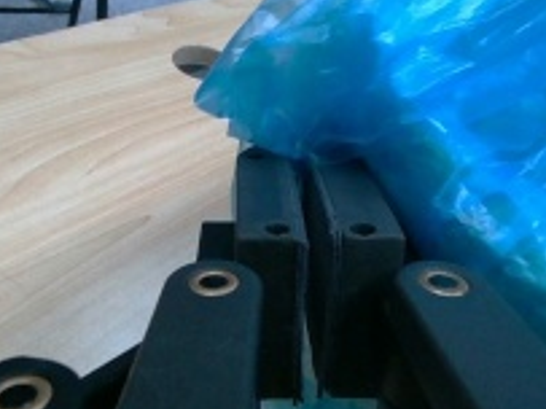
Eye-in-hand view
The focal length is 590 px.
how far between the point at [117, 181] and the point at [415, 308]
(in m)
0.290 m

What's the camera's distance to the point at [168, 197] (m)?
0.339 m

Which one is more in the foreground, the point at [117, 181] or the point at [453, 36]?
the point at [453, 36]

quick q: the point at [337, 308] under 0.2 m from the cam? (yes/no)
yes

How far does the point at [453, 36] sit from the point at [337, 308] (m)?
0.049 m

